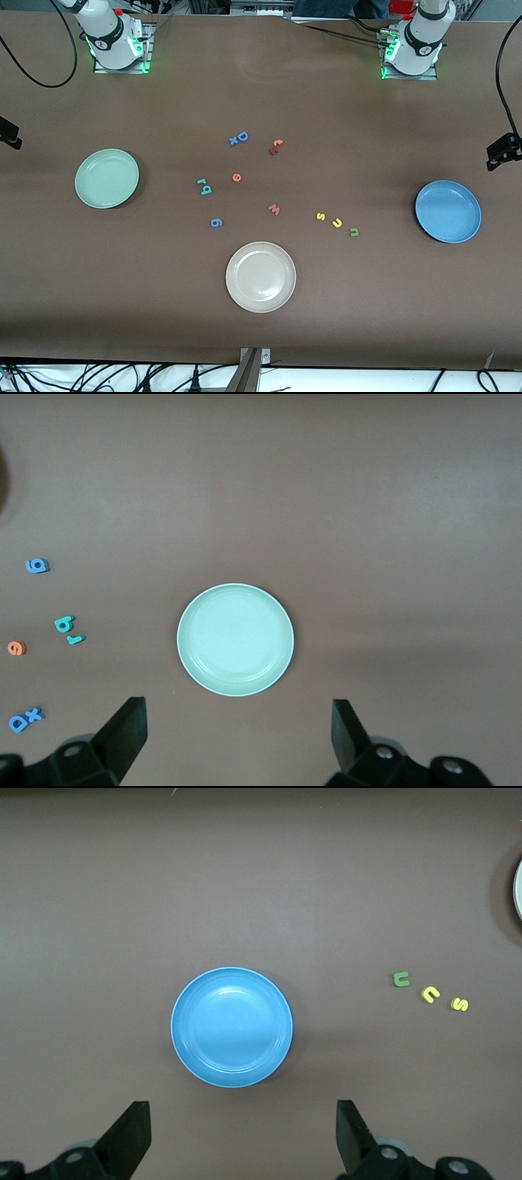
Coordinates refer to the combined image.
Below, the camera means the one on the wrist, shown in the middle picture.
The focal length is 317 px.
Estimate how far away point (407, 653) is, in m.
0.557
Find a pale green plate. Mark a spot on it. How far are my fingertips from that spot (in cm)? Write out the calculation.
Where the fingertips would meet: at (242, 706), depth ≈ 16.4 cm
Pale green plate: at (237, 640), depth ≈ 55.5 cm
Forward = object depth - fingertip depth = 55.5 - 16.4 = 39.1 cm
Right of the fingertips ≈ -3.5 cm
Down from the fingertips ≈ 2.7 cm
Straight-line distance = √(forward² + right² + down²) = √(39.1² + (-3.5)² + 2.7²) = 39.3 cm
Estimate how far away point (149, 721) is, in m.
0.585
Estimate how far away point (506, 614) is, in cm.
54.5
